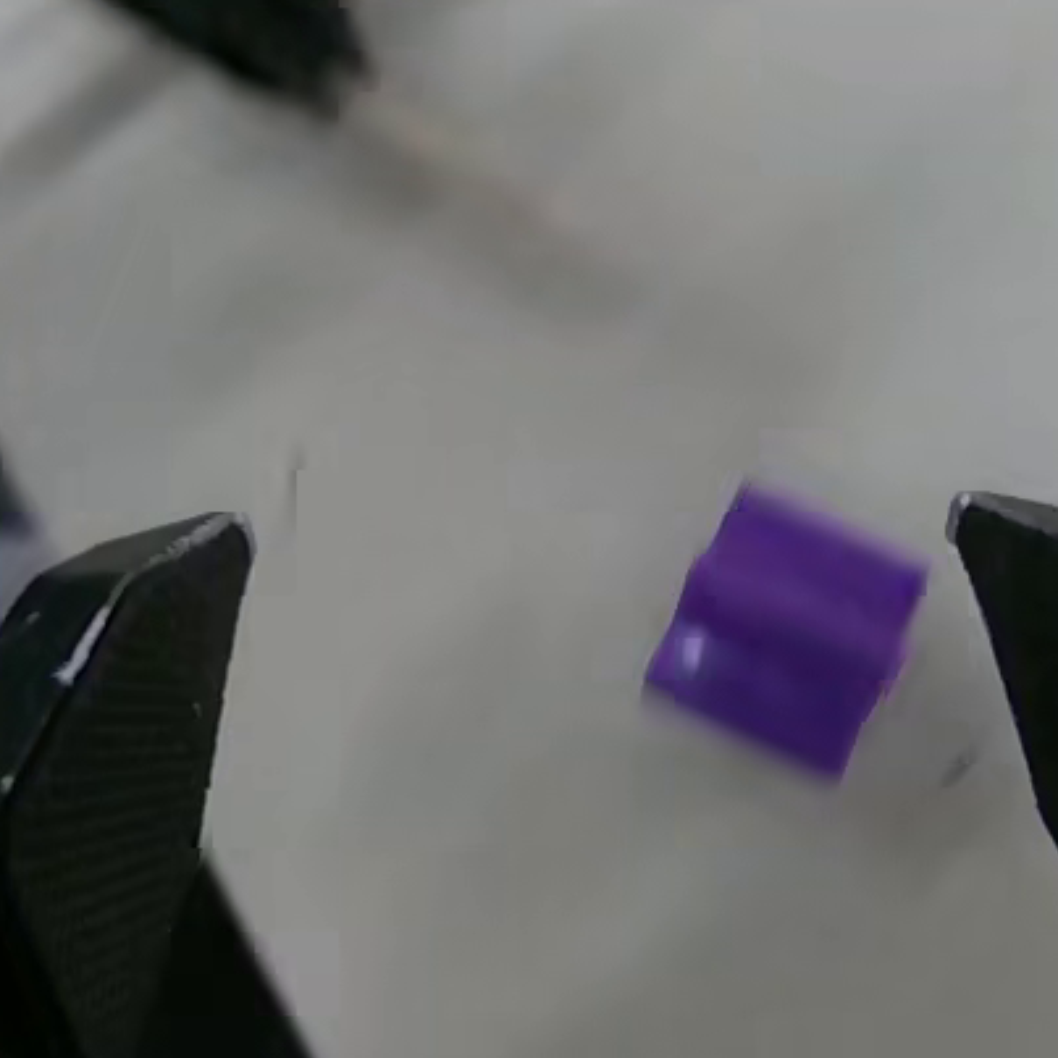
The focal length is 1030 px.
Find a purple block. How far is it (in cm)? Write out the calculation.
Position in the image: (783, 641)
Opposite edges: (742, 733), (839, 526)
Apparent size = √((839 − 742)² + (733 − 526)²) = 229 px
Actual size ≈ 3.1 cm
Depth = focal length × actual size / apparent size = 1030 × 3.1 / 229 = 13.9 cm
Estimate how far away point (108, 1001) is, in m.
0.066
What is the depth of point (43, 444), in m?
0.215
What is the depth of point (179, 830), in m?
0.080
